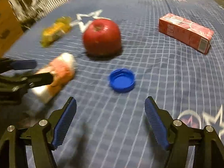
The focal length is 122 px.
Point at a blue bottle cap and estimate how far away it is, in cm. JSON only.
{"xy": [122, 80], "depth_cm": 17.5}
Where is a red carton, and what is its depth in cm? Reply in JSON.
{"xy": [185, 33], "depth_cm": 20.6}
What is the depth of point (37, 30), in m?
0.398
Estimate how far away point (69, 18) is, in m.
0.306
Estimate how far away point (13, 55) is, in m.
0.313
